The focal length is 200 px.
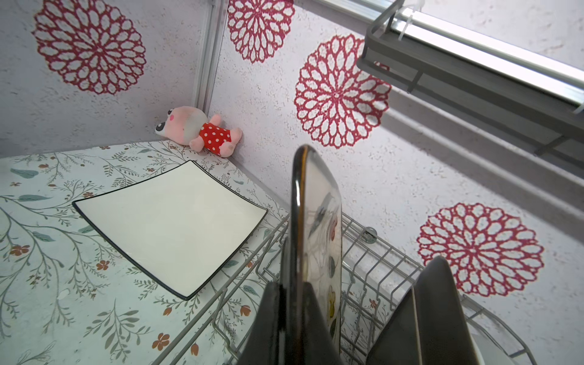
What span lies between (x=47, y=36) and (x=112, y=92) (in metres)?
0.123

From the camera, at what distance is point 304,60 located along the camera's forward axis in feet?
1.496

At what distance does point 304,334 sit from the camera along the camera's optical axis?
2.60 inches

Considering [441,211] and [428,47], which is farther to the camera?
[441,211]

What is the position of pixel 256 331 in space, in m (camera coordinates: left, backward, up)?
(0.011, -0.065, -0.046)

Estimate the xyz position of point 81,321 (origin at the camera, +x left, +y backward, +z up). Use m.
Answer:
(0.233, -0.229, -0.151)

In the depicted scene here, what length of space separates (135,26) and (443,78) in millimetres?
581

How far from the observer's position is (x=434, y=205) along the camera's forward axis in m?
0.388

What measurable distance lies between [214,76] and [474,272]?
755mm

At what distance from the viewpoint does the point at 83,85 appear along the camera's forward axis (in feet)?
1.396

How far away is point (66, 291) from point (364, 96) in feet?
1.726

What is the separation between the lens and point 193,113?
1.762ft

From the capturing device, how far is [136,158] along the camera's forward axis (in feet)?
1.480

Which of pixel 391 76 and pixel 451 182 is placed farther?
pixel 451 182

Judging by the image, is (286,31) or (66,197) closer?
(66,197)

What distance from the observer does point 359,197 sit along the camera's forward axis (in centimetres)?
46.3

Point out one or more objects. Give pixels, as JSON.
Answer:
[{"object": "printed plate", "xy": [322, 221]}]

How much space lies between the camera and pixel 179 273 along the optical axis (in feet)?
0.892
